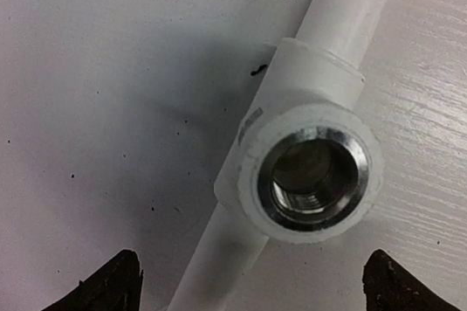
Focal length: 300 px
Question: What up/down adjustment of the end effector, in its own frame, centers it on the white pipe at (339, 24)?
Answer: Up by 0.073 m.

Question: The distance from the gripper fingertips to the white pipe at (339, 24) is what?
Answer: ~0.090 m.

